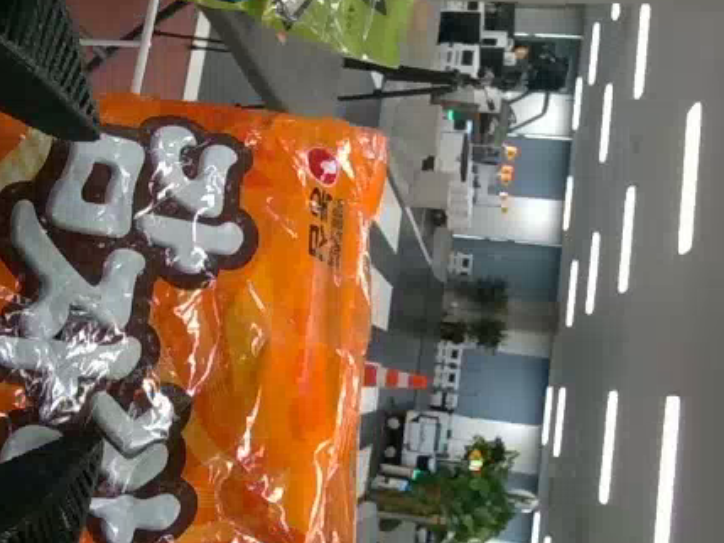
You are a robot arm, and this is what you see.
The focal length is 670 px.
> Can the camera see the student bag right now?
No.
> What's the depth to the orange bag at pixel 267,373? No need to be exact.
188 mm.
